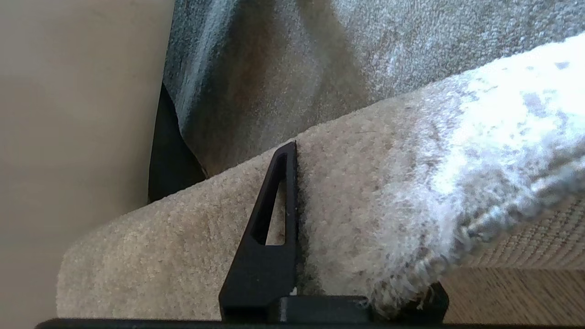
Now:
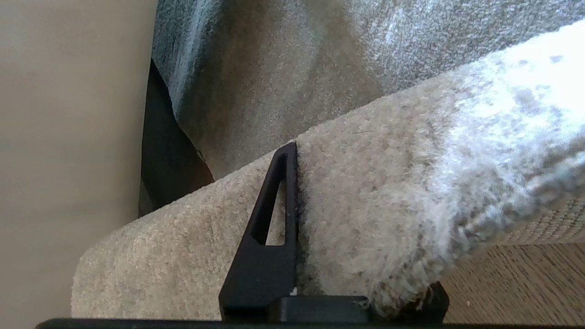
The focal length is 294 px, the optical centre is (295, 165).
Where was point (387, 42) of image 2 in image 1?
[389, 74]
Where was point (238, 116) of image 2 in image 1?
[243, 137]
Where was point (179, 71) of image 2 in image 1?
[186, 89]
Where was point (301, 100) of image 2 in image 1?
[304, 124]
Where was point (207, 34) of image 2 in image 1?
[214, 57]
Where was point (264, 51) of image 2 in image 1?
[270, 75]
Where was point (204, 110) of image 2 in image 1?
[209, 129]
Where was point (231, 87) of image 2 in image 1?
[236, 108]
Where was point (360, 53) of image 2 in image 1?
[363, 83]
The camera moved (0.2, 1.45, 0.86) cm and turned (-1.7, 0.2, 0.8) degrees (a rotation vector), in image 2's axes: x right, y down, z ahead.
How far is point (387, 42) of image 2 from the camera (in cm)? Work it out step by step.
In image 1: (389, 74)
Lens distortion: small
With the camera's turn undone = (389, 74) rotated by (1.7, -0.2, -0.8) degrees = (387, 63)
Disparity in y = 63 − 42 = 21 px
Pixels from centre = 63 − 165 = -102 px
Depth = (focal length × move down − pixels from centre × move ahead) ÷ disparity = (294 × 1.45 − (-102) × 0.86) ÷ 21 = (426.3 − (-87.72)) ÷ 21 = 514.02 ÷ 21 = 24.5 cm
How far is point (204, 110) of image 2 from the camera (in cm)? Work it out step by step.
In image 1: (209, 129)
Lens distortion: small
With the camera's turn undone = (209, 129) rotated by (1.7, -0.2, -0.8) degrees = (207, 121)
Disparity in y = 121 − 110 = 11 px
Pixels from centre = 121 − 165 = -44 px
Depth = (focal length × move down − pixels from centre × move ahead) ÷ disparity = (294 × 1.45 − (-44) × 0.86) ÷ 11 = (426.3 − (-37.84)) ÷ 11 = 464.14 ÷ 11 = 42.2 cm
